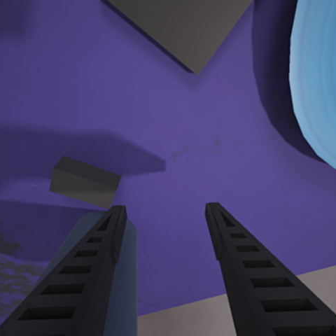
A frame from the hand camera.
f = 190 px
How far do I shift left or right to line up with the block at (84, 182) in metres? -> 0.053 metres left
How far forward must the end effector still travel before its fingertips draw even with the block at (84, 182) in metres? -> 0.027 metres
